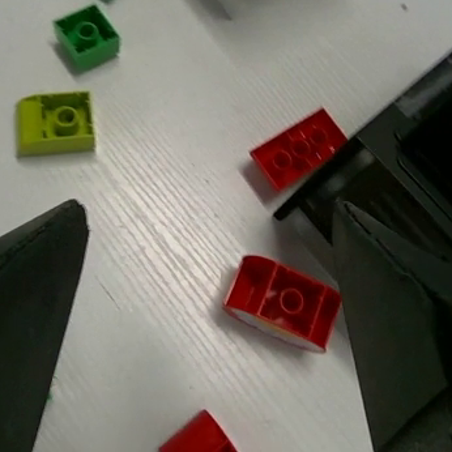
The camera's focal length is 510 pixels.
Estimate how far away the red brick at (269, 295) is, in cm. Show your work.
Actual size ≈ 6.2 cm
Endpoints: (233, 279), (334, 325)
Size in pixels = √((334 − 233)² + (325 − 279)²) = 111 px
Distance from the camera = focal length × actual size ÷ size in pixels = 510 × 6.2 ÷ 111 = 28.5 cm
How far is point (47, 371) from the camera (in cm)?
11.5
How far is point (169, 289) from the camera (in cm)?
30.6
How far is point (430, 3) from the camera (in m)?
0.437
